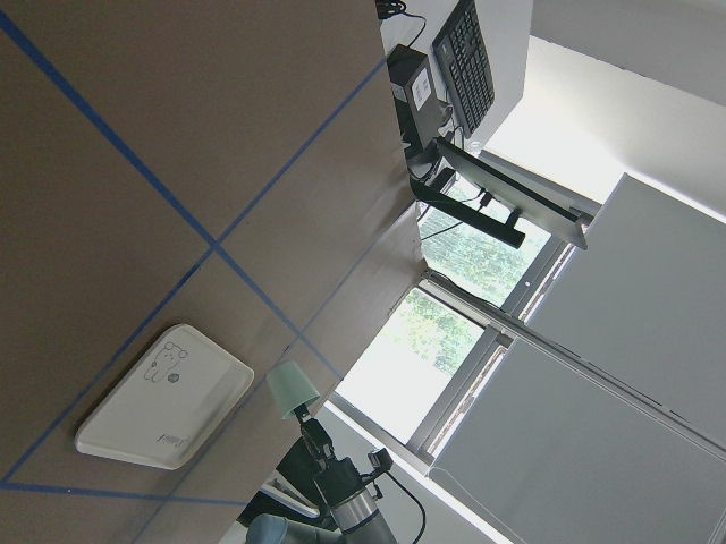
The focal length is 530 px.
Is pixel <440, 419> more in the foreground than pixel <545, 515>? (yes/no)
no
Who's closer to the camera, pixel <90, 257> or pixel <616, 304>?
pixel <90, 257>
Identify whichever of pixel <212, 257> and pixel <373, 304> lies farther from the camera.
pixel <373, 304>
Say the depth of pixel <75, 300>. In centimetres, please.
60 centimetres
